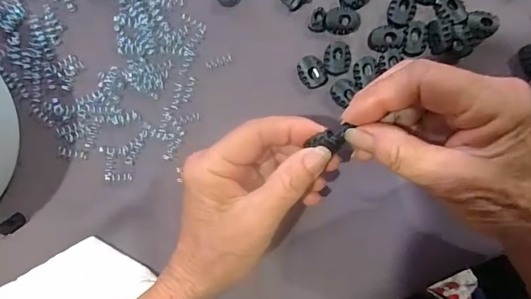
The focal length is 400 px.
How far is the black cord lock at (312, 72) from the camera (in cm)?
28.0
